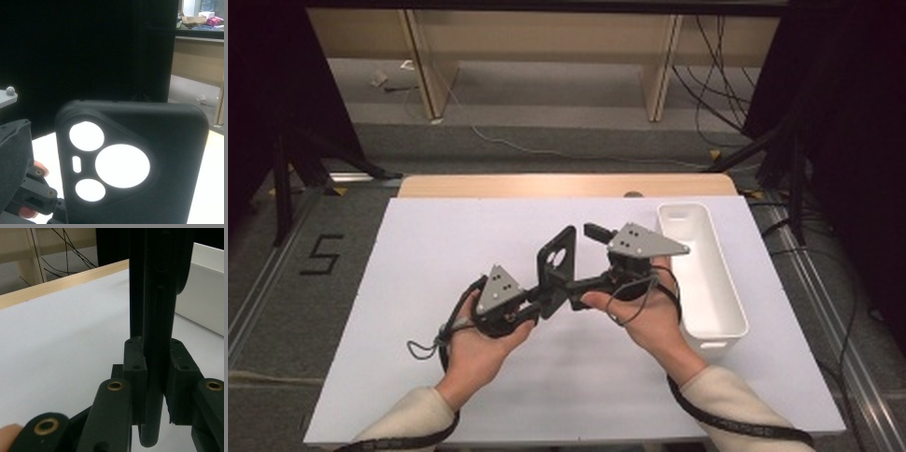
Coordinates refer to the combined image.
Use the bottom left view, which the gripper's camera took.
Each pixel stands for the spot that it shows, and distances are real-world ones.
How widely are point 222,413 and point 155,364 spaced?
0.035 meters

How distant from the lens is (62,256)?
77.12 inches

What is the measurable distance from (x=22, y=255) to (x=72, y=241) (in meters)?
0.378

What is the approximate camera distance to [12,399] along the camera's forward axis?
0.226 m

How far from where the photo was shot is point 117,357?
0.271m

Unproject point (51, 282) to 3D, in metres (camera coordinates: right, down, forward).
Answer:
(-0.137, -0.133, 0.487)

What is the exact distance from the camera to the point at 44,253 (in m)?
1.589

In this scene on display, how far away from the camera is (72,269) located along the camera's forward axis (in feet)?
6.491

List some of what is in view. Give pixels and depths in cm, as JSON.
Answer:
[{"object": "thin case", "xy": [157, 298], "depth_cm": 7.1}]

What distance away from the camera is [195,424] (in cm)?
7.3

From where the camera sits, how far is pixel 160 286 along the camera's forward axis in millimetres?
69

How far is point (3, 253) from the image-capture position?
1.441 meters

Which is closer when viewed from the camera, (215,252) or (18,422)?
(18,422)

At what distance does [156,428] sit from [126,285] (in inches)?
14.74

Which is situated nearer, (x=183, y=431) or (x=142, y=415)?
(x=142, y=415)

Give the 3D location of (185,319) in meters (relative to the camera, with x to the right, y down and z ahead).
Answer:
(0.126, -0.036, 0.337)

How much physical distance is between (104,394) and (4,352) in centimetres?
25.3

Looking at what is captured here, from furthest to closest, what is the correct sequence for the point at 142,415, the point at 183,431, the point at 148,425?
the point at 183,431 → the point at 148,425 → the point at 142,415
